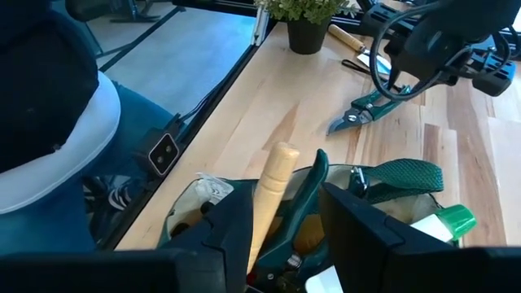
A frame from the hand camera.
fingertips to the potted plant (mm) = right: 52; up: 102; forward: 345
the wooden tool handle @ 282,157 approach depth from the gripper tips (mm) = 41
